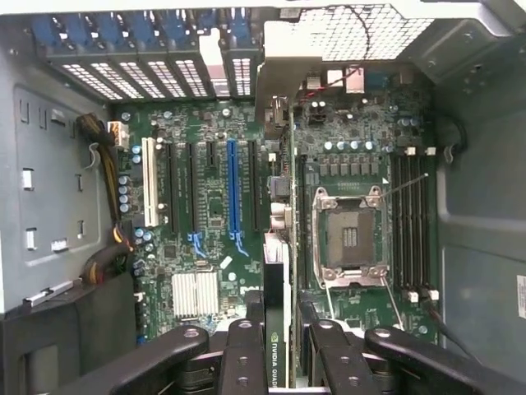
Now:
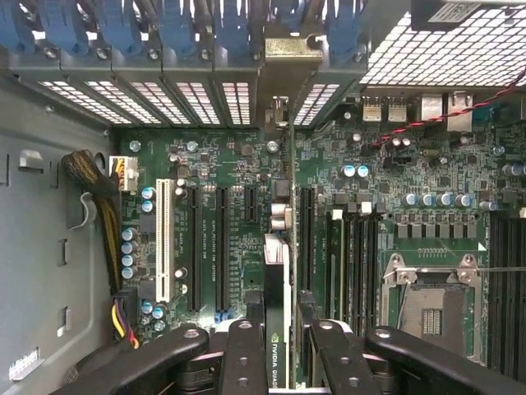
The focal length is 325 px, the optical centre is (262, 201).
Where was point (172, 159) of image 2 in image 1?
[153, 123]
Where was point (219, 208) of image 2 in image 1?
[188, 158]
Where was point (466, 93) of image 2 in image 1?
[359, 66]
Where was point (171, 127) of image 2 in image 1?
[151, 101]
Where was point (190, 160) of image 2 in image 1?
[166, 125]
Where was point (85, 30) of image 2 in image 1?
[90, 31]
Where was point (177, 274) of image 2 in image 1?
[159, 206]
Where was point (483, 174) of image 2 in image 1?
[383, 126]
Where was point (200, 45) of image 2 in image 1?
[158, 38]
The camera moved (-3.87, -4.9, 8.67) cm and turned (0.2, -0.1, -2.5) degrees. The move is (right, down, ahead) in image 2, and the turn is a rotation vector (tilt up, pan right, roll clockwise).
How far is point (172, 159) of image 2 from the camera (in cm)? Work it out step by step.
Match in image 1: (153, 123)
Lens distortion: small
With the camera's turn undone = (153, 123) rotated by (-0.2, 0.1, 2.5) degrees = (157, 120)
Disparity in y = 120 - 159 = -39 px
Pixels from centre = 120 - 201 = -81 px
Depth = (focal length * move down - pixels from centre * move ahead) / disparity = (325 * (-4.9) - (-81) * 8.67) / (-39) = (-1592.5 - (-702.27)) / (-39) = -890.23 / (-39) = 22.8 cm
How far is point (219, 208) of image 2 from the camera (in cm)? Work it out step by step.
Match in image 1: (188, 158)
Lens distortion: small
With the camera's turn undone = (188, 158) rotated by (-0.2, 0.1, 2.5) degrees = (191, 156)
Disparity in y = 156 - 208 = -52 px
Pixels from centre = 156 - 201 = -45 px
Depth = (focal length * move down - pixels from centre * move ahead) / disparity = (325 * (-4.9) - (-45) * 8.67) / (-52) = (-1592.5 - (-390.15)) / (-52) = -1202.35 / (-52) = 23.1 cm
